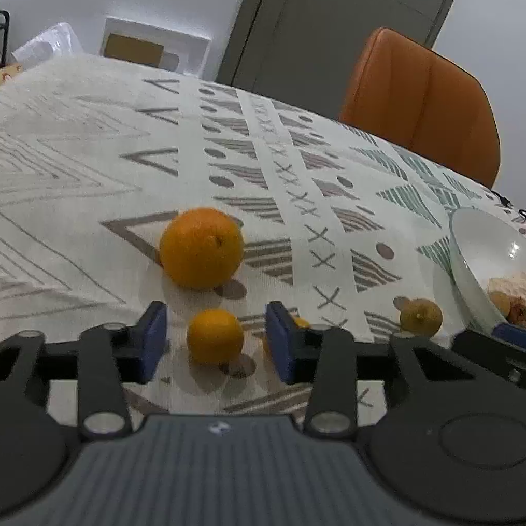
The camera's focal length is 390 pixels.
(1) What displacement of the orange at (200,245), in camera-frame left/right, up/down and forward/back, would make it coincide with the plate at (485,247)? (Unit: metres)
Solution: 0.275 m right / 0.016 m down / 0.135 m forward
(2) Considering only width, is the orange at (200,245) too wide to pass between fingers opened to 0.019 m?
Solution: Yes
